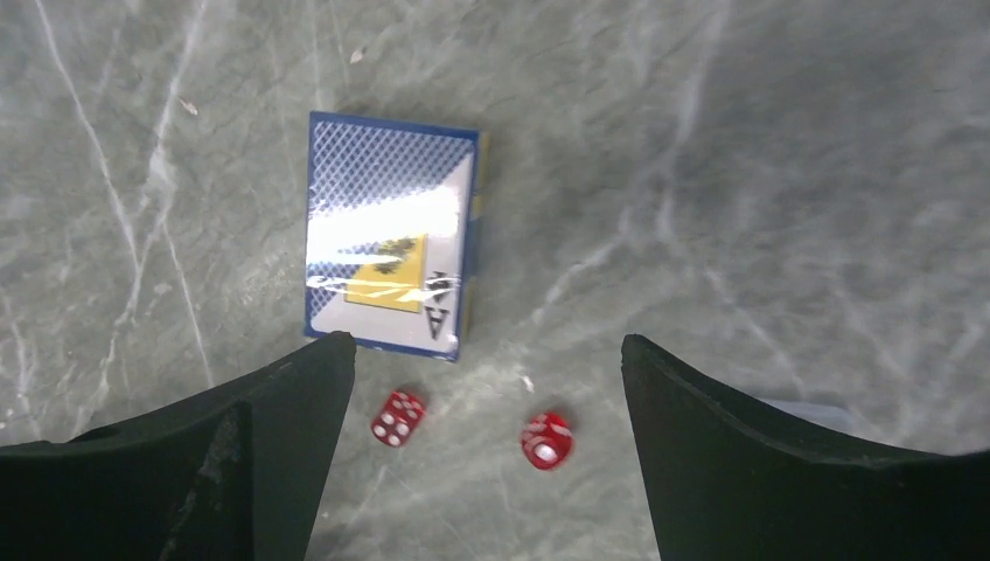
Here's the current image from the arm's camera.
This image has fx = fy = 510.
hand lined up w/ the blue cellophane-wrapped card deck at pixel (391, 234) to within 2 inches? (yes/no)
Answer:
yes
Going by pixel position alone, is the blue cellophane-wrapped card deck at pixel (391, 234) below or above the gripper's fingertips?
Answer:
above
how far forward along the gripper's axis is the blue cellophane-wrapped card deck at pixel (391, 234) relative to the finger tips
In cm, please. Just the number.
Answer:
5.6
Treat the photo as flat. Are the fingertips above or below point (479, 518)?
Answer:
above
